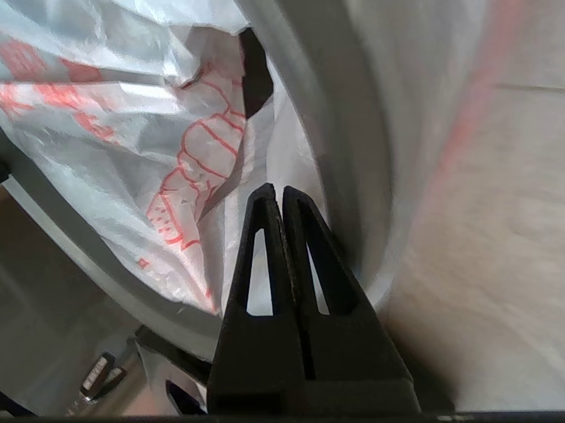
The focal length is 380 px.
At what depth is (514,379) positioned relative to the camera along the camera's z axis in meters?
0.52

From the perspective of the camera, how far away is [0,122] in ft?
0.68

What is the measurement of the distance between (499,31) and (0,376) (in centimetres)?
163.8

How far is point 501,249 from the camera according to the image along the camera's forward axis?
0.41 m

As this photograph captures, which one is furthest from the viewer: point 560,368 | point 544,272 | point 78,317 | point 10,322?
point 78,317

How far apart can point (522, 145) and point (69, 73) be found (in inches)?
13.60

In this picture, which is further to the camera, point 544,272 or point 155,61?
point 544,272

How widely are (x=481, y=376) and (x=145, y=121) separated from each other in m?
0.56

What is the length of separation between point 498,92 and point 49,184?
0.34 m

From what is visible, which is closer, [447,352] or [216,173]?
[216,173]

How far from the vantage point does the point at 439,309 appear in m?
0.51

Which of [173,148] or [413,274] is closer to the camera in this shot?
[173,148]

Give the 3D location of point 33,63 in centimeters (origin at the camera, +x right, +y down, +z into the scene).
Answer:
(-13.3, -8.0, 19.0)

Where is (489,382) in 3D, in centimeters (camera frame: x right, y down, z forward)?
(28.8, 23.8, 54.7)

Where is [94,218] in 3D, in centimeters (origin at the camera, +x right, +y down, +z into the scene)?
(-12.0, 0.4, 23.1)

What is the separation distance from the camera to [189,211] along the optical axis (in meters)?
0.22

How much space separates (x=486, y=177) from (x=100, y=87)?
13.17 inches

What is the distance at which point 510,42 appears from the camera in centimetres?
29.4

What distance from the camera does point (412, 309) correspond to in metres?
0.54

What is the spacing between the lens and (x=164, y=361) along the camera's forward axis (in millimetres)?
472

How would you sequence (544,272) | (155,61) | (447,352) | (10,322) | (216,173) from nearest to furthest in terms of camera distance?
(155,61), (216,173), (544,272), (447,352), (10,322)

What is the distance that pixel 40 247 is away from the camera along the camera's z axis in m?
1.24

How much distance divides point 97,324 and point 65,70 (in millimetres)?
1550
